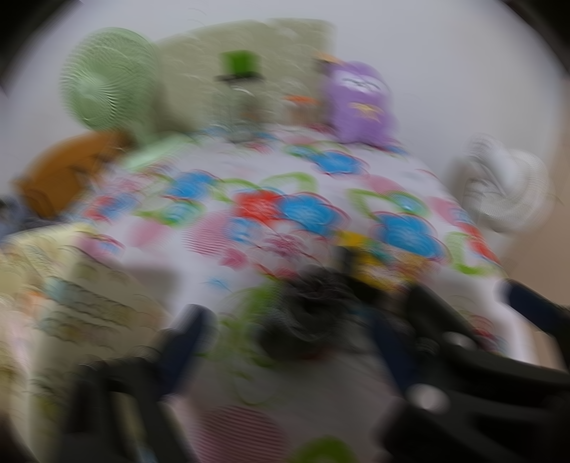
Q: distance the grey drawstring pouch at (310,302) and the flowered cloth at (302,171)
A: about 24 centimeters
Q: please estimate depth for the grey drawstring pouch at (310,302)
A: about 10 centimeters
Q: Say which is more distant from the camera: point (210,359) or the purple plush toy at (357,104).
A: the purple plush toy at (357,104)
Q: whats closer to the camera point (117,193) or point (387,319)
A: point (387,319)
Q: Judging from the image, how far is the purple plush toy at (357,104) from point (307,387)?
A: about 43 centimeters
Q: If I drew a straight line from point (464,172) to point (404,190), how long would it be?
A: about 54 centimeters
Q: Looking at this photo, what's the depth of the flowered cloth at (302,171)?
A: about 30 centimeters
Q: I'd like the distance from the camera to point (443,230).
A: about 21 centimeters
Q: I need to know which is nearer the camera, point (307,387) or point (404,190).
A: point (307,387)
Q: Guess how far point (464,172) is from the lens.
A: about 53 centimeters
